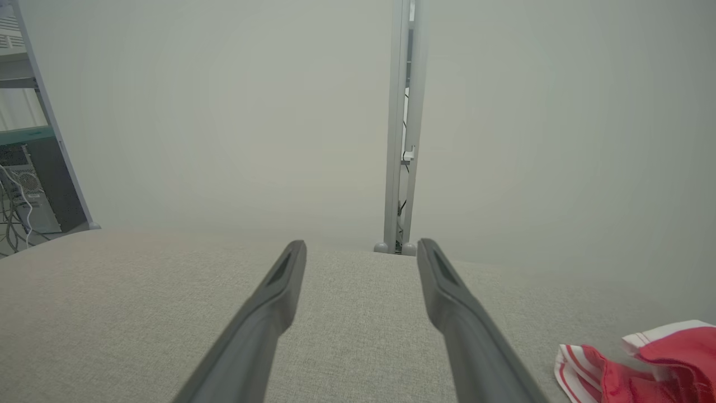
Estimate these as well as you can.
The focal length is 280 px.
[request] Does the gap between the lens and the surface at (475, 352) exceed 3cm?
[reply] Yes
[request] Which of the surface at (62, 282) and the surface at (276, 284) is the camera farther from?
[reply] The surface at (62, 282)
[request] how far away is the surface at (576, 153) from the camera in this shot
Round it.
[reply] 58cm
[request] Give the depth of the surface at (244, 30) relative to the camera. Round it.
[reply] 62cm
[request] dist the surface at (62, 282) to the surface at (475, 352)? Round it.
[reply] 57cm
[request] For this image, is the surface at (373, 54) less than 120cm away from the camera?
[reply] Yes
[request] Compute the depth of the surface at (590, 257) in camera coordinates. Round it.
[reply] 65cm
